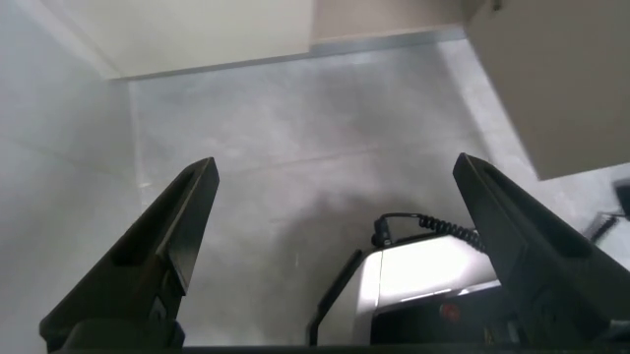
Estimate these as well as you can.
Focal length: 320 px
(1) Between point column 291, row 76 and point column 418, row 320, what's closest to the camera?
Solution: point column 418, row 320
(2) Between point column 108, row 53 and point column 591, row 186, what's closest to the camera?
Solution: point column 108, row 53
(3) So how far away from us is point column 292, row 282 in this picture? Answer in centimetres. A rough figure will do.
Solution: 72
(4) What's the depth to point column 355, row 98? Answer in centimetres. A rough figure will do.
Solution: 81
